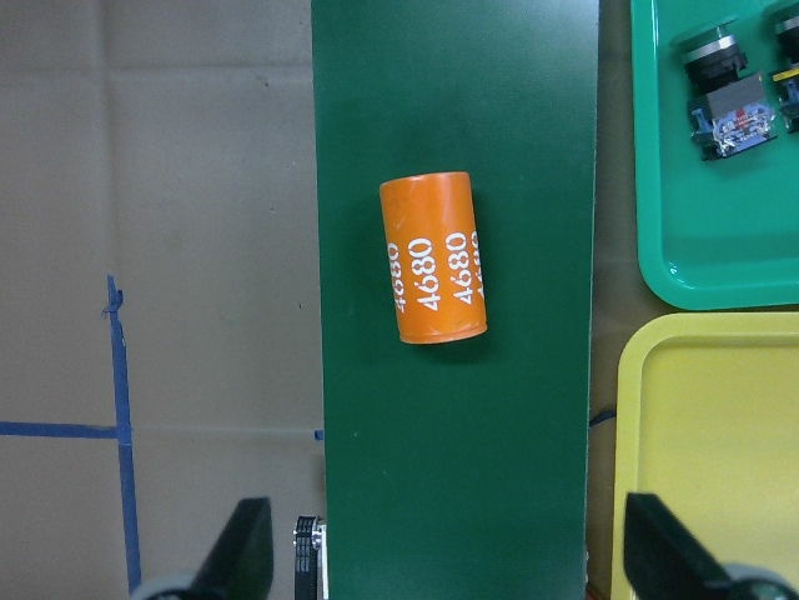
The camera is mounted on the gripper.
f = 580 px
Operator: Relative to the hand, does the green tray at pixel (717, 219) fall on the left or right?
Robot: Right
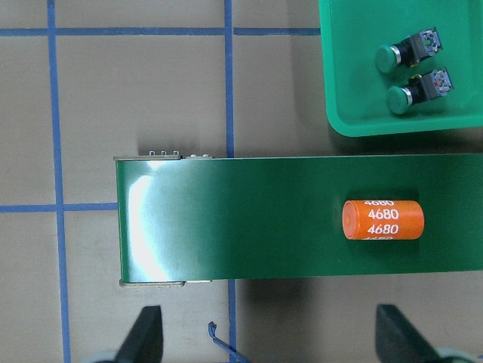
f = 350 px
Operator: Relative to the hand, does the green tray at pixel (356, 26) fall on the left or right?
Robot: Right
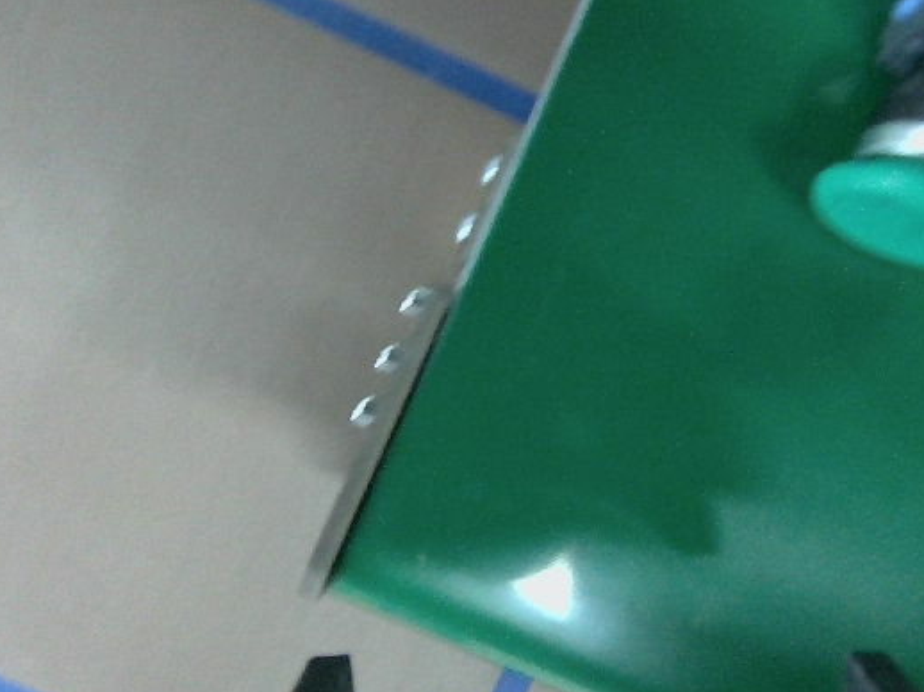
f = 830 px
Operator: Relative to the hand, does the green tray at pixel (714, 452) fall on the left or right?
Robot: Right
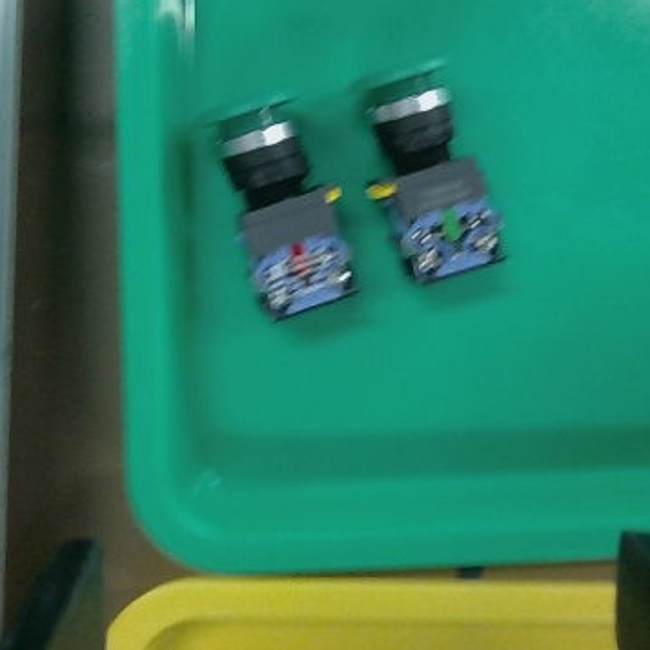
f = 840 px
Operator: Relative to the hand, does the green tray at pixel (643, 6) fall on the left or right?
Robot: Right
